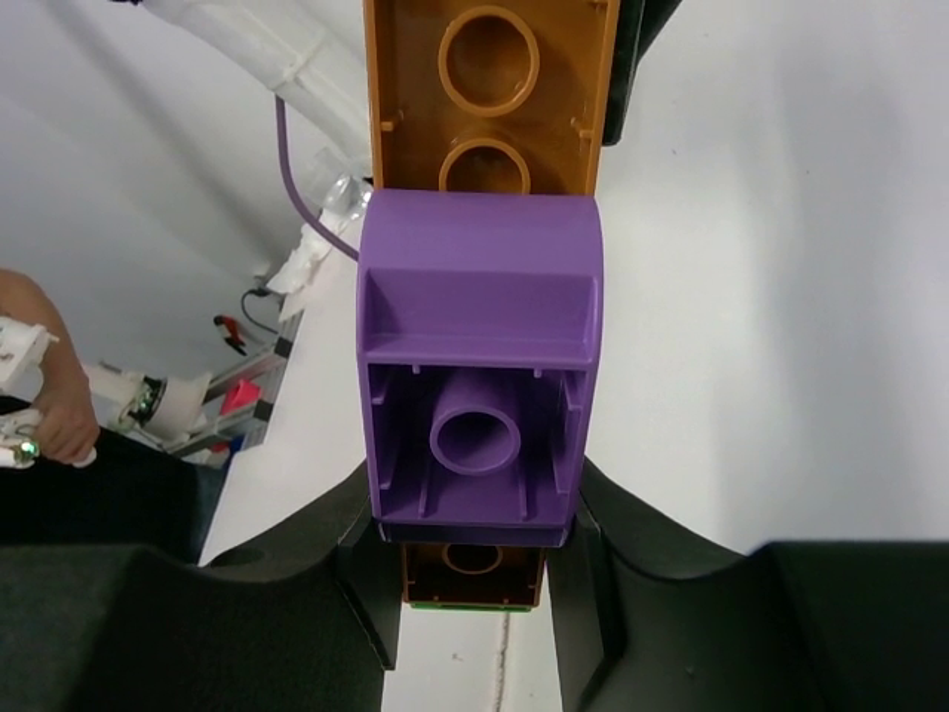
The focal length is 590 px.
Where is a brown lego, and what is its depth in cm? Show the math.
Pixel: (490, 92)
Edges: (371, 97), (605, 97)
Size in the image = 605 - 371 = 234 px
True size ≈ 3.5 cm
Distance from the camera = focal length × true size / size in the image = 590 × 3.5 / 234 = 8.8 cm
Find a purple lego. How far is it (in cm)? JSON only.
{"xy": [482, 282], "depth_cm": 8.0}
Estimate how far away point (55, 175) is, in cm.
118.3
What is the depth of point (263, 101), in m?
1.015
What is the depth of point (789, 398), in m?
0.332
